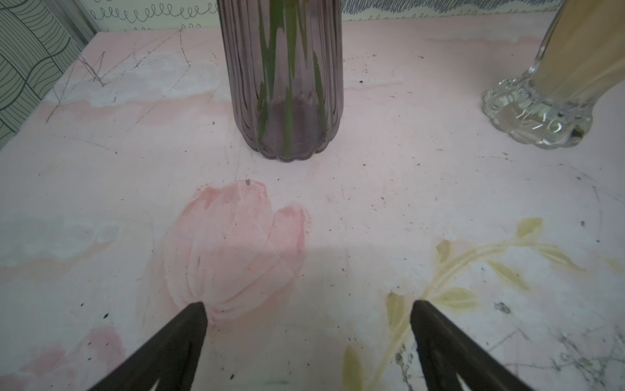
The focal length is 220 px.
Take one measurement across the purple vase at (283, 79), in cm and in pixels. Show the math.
True size ≈ 8.6 cm
Opposite edges: (229, 81), (342, 78)
Size in the image = √((342 − 229)² + (81 − 78)²) = 113 px
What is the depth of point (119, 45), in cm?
31.8
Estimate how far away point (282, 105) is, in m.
0.16
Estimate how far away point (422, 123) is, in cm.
23.3
